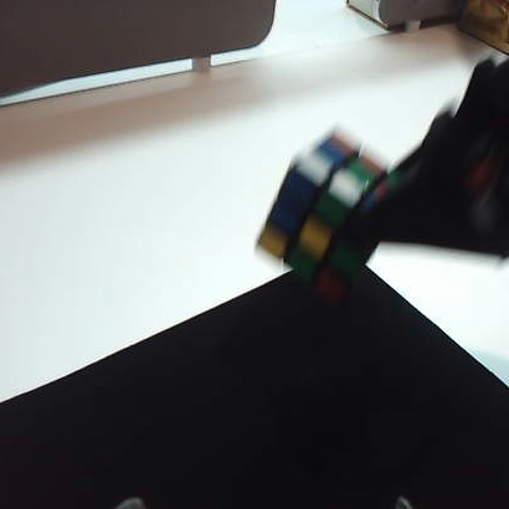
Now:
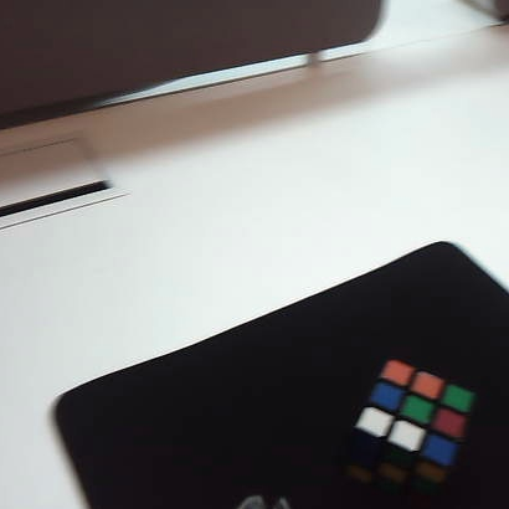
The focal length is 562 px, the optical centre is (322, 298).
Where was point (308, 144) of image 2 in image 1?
[196, 153]
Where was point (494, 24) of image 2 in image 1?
[383, 33]
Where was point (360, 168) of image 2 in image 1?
[251, 177]
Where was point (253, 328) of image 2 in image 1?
[138, 351]
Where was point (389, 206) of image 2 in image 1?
hidden
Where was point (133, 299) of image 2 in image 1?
out of view
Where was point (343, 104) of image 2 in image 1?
[232, 111]
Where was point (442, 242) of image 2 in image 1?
hidden
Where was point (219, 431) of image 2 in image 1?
[99, 468]
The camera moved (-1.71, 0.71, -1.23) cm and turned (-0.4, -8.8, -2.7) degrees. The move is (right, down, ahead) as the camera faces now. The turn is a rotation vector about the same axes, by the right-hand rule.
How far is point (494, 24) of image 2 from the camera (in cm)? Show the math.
Same point in image 1: (383, 33)
Lens distortion: small
With the camera's turn undone = (383, 33) rotated by (0.4, 8.8, 2.7) degrees = (486, 25)
Disparity in x = 486 − 494 = -8 px, too small to triangulate
Depth by eye ≈ 89.8 cm
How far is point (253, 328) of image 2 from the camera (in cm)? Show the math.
Same point in image 1: (138, 351)
Lens distortion: small
With the camera's turn undone = (138, 351) rotated by (0.4, 8.8, 2.7) degrees = (228, 339)
Disparity in x = 228 − 253 = -25 px
Pixels from centre = 228 − 322 = -94 px
Depth = (focal length × move right − pixels from centre × move ahead) / disparity = (562 × (-1.71) − (-94) × (-1.23)) / (-25) = (-961.02 − 115.62) / (-25) = -1076.64 / (-25) = 43.1 cm
